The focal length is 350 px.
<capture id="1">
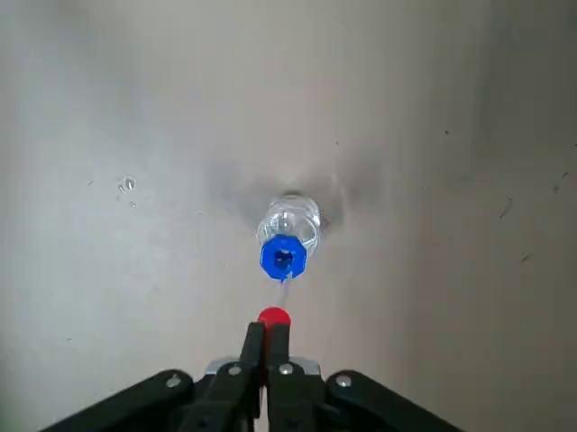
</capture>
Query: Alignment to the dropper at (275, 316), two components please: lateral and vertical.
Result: right 2 mm and up 11 mm
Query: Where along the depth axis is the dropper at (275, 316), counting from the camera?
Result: 154 mm
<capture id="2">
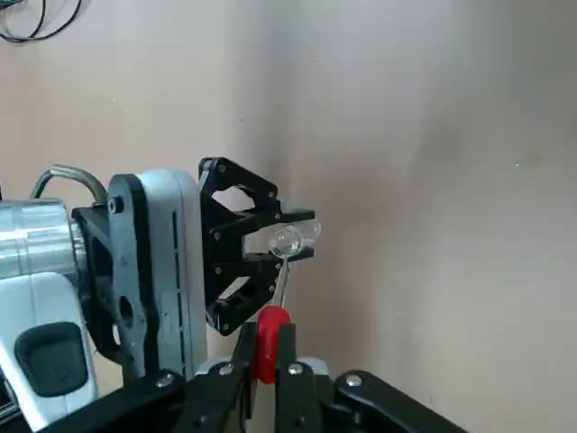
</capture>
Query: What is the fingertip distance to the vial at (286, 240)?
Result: 137 mm
